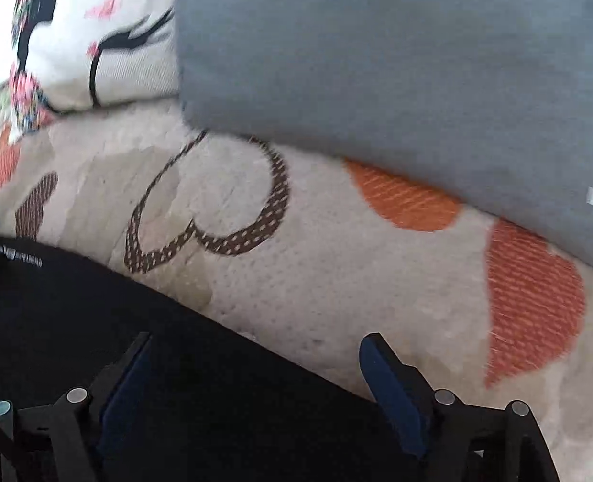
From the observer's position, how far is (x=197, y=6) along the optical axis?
0.135 metres

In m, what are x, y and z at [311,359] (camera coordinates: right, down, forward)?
(0.007, 0.051, 0.120)

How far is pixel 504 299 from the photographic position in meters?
0.121

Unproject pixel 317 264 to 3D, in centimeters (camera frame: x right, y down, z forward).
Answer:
(1.0, 1.1, 14.1)

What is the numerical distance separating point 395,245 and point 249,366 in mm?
89

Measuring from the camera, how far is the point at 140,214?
6.77 inches

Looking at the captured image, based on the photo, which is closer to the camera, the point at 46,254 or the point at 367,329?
the point at 367,329

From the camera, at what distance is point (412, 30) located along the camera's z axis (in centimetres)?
10.9

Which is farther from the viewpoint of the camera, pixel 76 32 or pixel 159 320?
pixel 76 32

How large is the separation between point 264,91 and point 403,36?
0.086 m

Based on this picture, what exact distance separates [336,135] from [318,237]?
59 mm

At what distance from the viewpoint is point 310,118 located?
157 mm

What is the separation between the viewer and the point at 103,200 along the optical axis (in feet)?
0.608

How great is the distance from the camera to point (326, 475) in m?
0.087

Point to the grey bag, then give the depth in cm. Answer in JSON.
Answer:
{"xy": [408, 69], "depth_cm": 12.2}

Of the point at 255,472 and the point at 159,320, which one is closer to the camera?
the point at 255,472

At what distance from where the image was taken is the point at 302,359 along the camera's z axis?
0.121 m

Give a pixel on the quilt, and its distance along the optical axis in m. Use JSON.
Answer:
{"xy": [336, 270], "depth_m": 0.138}

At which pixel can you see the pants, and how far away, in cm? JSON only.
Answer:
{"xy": [82, 308], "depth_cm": 13.2}

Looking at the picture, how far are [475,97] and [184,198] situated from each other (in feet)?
0.573
